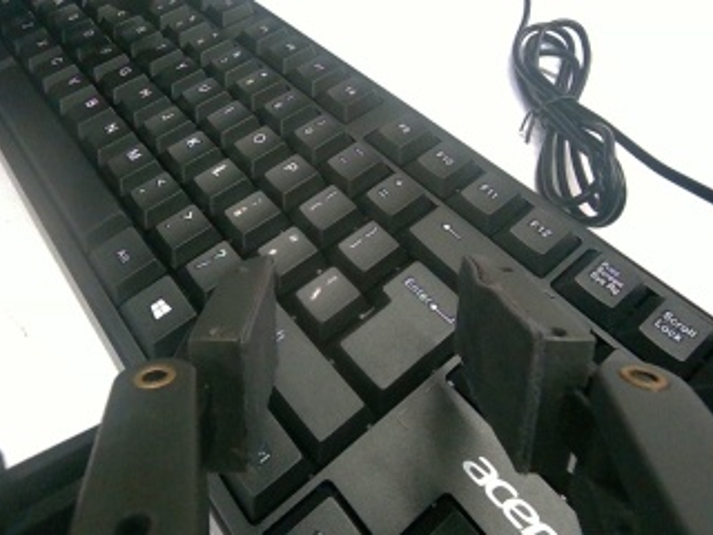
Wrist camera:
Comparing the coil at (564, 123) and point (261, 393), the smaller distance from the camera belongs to point (261, 393).
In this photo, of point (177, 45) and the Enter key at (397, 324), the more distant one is point (177, 45).
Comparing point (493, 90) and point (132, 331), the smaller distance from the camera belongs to point (132, 331).
